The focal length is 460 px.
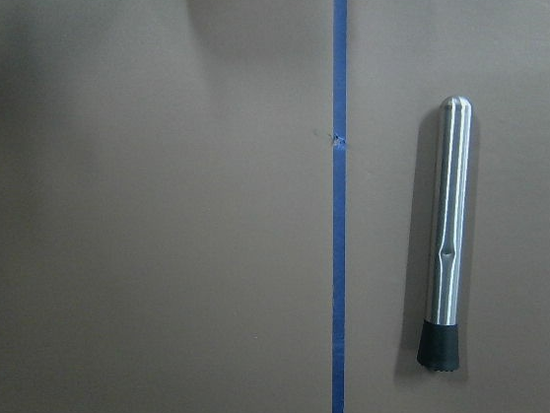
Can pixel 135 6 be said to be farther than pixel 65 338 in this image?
No

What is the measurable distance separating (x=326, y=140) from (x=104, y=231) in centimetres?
19.1

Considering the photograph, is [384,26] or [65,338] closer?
[384,26]

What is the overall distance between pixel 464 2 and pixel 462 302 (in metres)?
0.235

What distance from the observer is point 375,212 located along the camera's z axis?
36.2 centimetres

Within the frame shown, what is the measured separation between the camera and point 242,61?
0.353 meters

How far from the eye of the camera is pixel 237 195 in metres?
0.365

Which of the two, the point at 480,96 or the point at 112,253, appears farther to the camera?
the point at 112,253

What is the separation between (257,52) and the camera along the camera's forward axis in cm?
35.2

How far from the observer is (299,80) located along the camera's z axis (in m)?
0.353

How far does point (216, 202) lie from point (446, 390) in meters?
0.245

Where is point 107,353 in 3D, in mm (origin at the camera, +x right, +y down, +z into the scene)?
(-137, 121, 383)

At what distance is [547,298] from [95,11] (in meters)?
0.423

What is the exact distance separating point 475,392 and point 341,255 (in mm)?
161

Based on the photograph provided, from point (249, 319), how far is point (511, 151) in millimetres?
248

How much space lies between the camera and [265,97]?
35.6 centimetres

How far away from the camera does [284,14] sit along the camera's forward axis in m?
0.348

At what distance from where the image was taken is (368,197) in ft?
1.185

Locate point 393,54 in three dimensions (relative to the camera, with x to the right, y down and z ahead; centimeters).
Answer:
(9.1, -11.7, 34.8)

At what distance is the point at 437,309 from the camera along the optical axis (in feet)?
1.164

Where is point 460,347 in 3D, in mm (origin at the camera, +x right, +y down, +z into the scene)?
(152, 116, 373)
